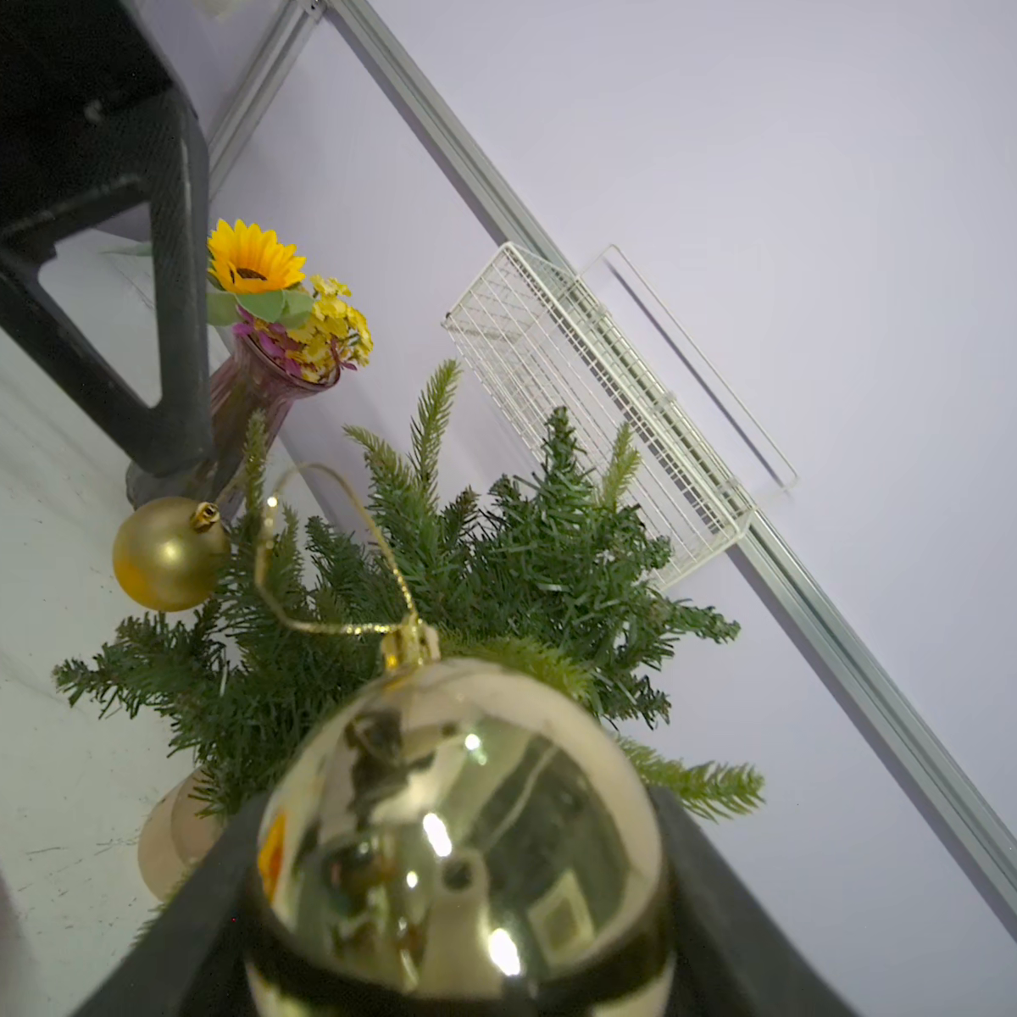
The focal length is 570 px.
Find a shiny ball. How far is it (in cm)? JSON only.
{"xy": [391, 895], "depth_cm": 5.7}
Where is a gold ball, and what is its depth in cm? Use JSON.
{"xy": [171, 545], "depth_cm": 28.6}
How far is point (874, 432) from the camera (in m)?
0.463
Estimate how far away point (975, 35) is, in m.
0.412
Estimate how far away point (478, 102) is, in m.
0.604
